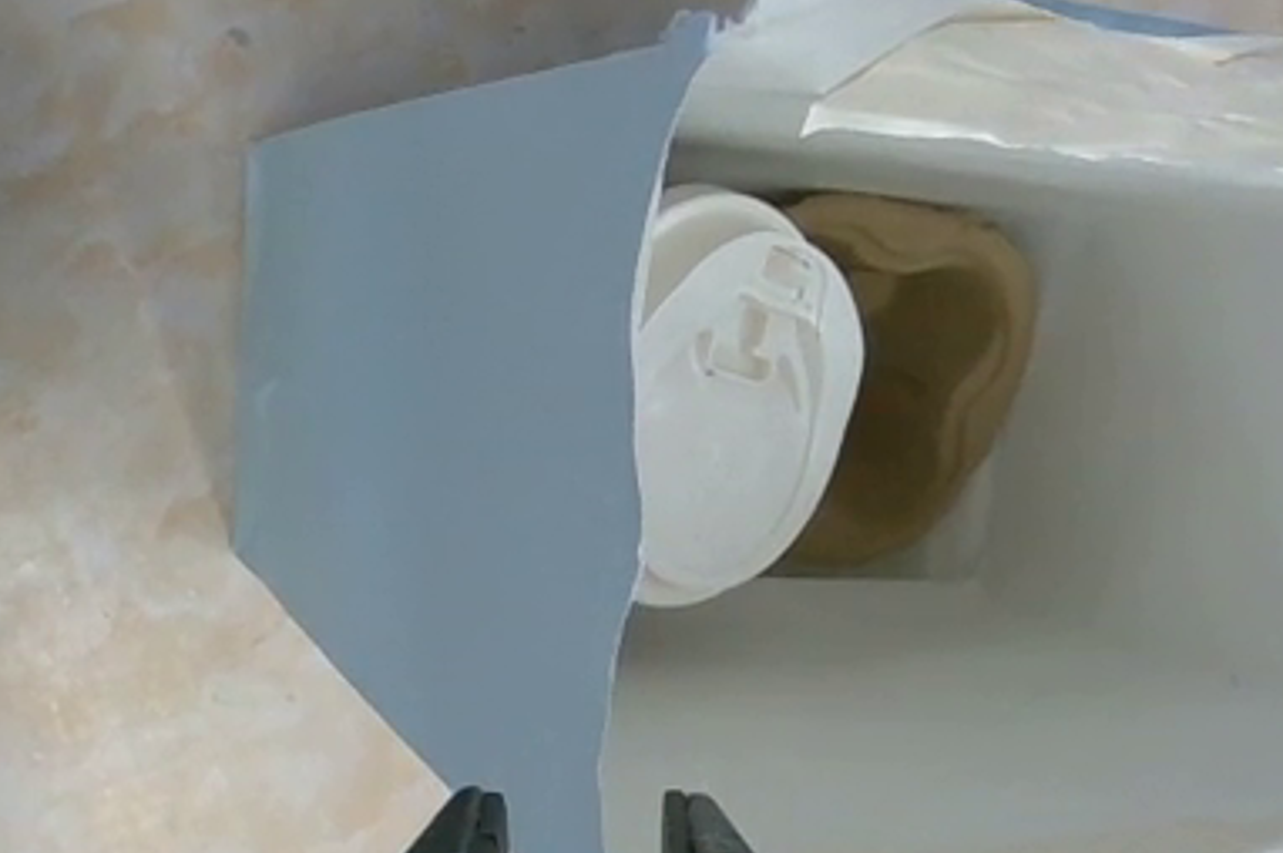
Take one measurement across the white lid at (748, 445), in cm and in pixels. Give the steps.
Actual span ≈ 8.4 cm
Endpoints: (748, 199), (748, 579)
Span in pixels = 579 − 199 = 380 px
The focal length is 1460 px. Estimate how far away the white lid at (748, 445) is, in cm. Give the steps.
Distance = focal length × actual span ÷ span in pixels = 1460 × 8.4 ÷ 380 = 32.3 cm
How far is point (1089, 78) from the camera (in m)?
0.196
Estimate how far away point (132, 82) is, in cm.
36.6
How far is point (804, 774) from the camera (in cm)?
29.5
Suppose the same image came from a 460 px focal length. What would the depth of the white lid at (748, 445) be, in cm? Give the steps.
Distance = focal length × actual span ÷ span in pixels = 460 × 8.4 ÷ 380 = 10.2 cm
